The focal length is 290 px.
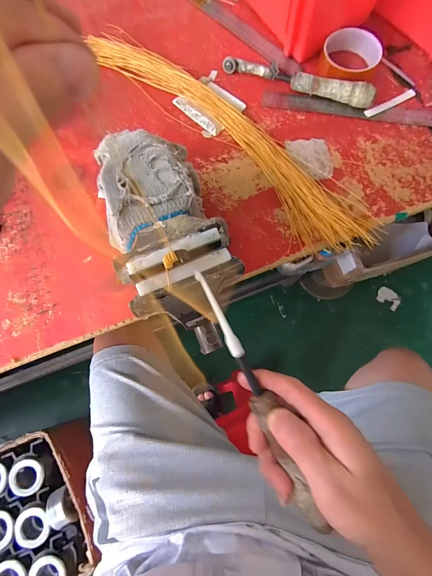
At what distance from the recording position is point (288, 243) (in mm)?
382

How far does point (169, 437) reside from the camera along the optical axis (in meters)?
0.42

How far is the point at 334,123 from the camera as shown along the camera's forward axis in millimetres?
429

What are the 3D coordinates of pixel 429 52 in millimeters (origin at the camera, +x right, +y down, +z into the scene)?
(330, -364, 449)

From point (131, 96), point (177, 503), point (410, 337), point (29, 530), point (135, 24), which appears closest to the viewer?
point (177, 503)

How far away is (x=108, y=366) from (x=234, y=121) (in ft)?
1.41

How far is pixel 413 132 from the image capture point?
0.42 metres

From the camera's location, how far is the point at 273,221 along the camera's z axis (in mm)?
390

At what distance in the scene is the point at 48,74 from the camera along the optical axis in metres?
0.11

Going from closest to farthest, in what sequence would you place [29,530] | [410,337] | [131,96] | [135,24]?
[131,96] → [135,24] → [29,530] → [410,337]

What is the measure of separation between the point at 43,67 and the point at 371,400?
1.849 ft

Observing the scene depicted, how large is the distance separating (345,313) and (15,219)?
1.04 metres

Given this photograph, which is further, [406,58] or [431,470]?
[406,58]

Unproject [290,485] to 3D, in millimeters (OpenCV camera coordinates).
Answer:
(58, 153, 224)

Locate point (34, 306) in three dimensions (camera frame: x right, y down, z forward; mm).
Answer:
(-227, 23, 364)

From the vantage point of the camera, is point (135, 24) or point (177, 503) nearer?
point (177, 503)

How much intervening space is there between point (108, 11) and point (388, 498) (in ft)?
2.43

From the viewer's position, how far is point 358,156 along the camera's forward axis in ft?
1.37

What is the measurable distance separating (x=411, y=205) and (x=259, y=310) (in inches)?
31.01

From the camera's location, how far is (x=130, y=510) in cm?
37.6

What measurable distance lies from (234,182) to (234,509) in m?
0.43

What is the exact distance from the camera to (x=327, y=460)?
0.20 meters

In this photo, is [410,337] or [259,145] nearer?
[259,145]
